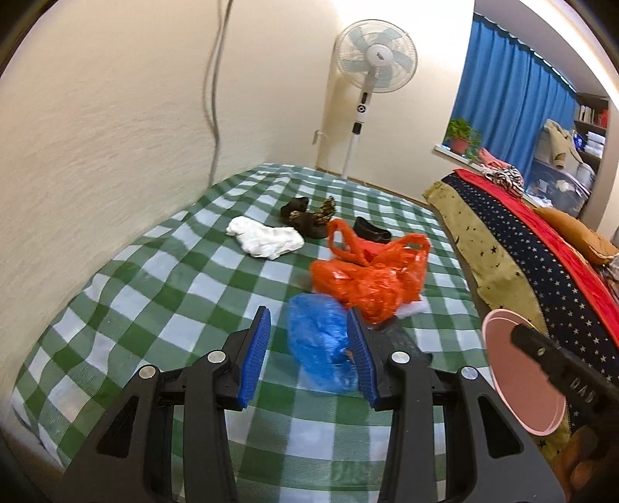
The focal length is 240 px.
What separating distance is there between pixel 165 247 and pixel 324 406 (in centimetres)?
22.3

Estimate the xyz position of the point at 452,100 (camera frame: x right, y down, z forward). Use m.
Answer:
(0.936, -0.997, 1.114)

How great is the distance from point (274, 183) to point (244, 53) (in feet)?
0.920

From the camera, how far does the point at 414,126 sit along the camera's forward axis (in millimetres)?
1285

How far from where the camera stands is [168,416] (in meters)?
0.057

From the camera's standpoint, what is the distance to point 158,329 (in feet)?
0.542

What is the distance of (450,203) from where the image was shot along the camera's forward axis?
91.3cm

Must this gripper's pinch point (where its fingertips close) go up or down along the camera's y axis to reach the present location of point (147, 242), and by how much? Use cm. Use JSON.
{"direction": "up", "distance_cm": 4.6}

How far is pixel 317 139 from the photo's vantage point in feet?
4.281

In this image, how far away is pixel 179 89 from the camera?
0.219m

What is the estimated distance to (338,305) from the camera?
21.9 cm

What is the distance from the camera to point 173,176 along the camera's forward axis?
11.43 inches

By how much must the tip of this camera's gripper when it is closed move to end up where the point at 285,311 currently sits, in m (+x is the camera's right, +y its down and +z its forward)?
(-0.023, 0.023, 0.100)

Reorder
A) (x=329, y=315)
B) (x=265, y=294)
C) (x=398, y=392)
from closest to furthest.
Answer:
1. (x=398, y=392)
2. (x=329, y=315)
3. (x=265, y=294)

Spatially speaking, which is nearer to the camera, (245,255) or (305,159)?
(245,255)

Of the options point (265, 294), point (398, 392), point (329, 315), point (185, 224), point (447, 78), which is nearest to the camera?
point (398, 392)

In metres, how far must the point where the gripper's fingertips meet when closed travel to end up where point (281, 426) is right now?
0.091

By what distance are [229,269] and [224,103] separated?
28.9 cm

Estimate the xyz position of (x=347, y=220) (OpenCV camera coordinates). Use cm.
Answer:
(6.8, -5.9, 42.6)

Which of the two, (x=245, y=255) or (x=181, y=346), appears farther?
(x=245, y=255)

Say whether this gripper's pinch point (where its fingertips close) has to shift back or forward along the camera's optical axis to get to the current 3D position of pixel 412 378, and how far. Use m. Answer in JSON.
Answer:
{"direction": "back", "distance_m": 0.067}

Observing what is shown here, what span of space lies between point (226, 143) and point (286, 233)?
246mm

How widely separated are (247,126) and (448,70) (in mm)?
1485

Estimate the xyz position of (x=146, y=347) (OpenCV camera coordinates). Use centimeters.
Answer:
(-13.0, 7.5, 14.6)

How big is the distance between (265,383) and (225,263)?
145 mm

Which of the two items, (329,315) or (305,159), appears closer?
(329,315)

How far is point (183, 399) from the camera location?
62 millimetres
